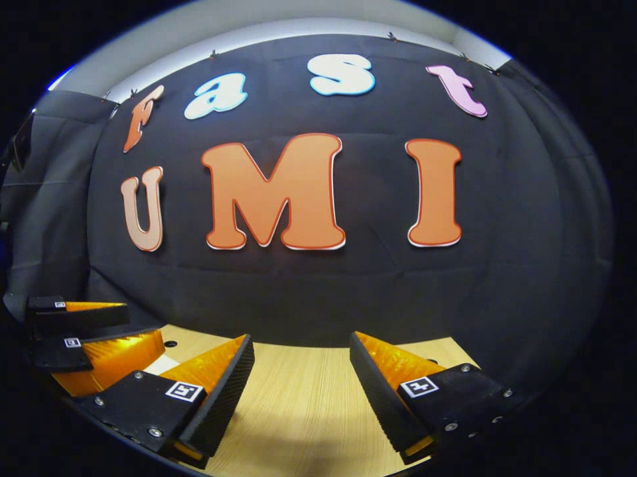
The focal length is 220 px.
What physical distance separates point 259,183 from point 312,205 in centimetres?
13.5

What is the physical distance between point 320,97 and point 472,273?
2.196 ft

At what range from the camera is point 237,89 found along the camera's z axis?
44.0 centimetres

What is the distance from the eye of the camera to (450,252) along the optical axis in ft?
1.554

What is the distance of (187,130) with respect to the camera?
464mm

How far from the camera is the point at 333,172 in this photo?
1.487 ft

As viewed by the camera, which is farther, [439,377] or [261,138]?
[261,138]

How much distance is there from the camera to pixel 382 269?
0.490m

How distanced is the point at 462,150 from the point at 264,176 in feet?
1.717

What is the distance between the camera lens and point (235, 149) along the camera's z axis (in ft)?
1.501

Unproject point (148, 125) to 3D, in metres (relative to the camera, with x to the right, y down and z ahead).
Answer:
(-0.584, -0.474, 0.464)

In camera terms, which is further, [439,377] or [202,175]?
[202,175]

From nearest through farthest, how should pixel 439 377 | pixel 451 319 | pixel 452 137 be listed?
1. pixel 439 377
2. pixel 452 137
3. pixel 451 319

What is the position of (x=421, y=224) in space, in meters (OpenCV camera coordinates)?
(0.245, -0.038, 0.464)

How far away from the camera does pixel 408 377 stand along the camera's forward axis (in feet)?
0.251

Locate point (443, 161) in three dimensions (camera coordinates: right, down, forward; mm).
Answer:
(319, -219, 433)

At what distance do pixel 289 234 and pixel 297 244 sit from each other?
3.3 cm

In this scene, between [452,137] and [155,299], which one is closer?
[452,137]

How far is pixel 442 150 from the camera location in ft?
1.403

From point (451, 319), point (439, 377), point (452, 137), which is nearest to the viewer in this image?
point (439, 377)

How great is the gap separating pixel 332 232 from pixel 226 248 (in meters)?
0.267

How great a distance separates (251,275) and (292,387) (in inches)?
13.84

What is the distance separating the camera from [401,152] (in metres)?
0.438
